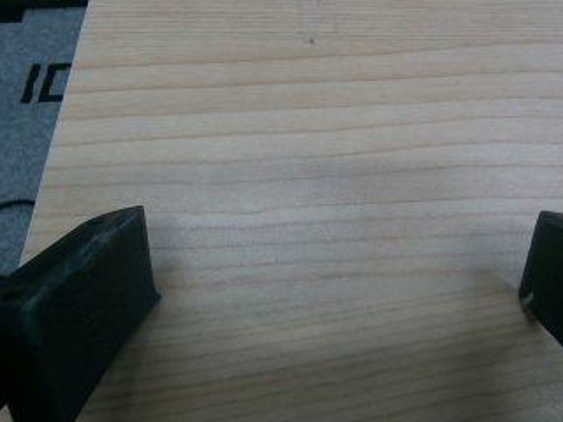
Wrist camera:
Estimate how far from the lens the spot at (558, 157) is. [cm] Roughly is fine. Roughly 11 cm
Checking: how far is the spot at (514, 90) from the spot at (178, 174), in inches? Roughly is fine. Roughly 4 in
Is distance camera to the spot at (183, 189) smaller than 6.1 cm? No
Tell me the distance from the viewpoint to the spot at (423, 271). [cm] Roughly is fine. Roughly 10 cm
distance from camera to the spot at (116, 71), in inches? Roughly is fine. Roughly 5 in
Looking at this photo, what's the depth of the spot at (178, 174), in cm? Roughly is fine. Roughly 11 cm
